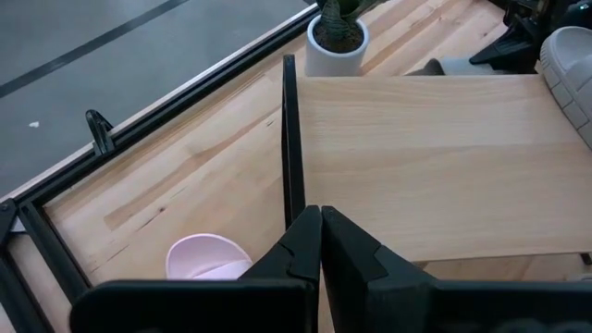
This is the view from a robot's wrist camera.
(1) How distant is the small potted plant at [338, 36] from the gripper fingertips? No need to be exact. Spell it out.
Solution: thirty-nine centimetres
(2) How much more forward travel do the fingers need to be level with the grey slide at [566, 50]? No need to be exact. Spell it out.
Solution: twenty-four centimetres
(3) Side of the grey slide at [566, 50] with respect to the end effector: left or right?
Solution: right
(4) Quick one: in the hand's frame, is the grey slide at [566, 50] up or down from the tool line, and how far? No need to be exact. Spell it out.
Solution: up: seven centimetres
